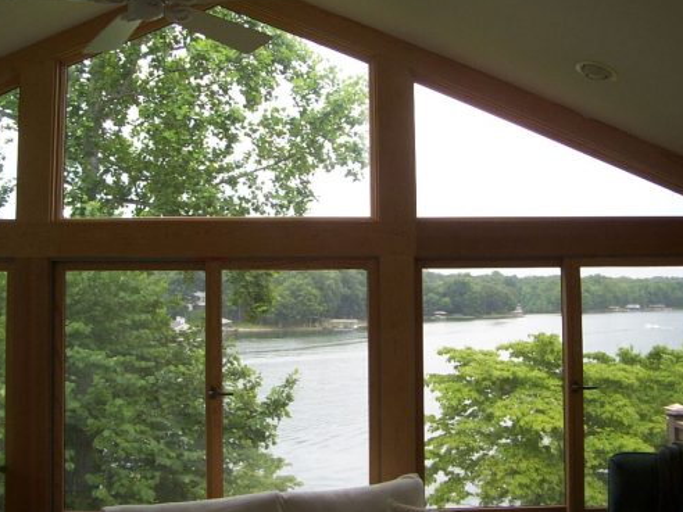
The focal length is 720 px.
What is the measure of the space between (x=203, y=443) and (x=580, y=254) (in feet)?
9.03

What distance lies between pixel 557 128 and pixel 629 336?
4.81 ft

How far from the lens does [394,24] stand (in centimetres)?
451

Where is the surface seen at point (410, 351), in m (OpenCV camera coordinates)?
(0.44, 0.61, 4.59)

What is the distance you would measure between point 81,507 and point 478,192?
3278mm

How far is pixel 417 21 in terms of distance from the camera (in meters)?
4.32

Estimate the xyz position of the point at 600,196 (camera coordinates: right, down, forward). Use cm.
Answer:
(174, -40, 482)

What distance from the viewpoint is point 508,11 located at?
371 cm

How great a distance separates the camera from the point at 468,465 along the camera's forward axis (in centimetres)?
471

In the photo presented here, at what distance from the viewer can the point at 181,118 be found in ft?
15.4

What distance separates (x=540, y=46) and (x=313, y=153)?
1.59m

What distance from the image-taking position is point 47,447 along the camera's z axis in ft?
14.7

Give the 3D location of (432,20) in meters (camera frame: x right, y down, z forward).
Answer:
(0.53, -1.39, 4.20)

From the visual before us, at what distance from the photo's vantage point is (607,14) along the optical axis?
3404mm

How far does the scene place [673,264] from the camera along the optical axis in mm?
4851

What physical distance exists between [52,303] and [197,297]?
921 millimetres

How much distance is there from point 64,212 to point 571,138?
11.1 ft

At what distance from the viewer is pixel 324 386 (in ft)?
15.3
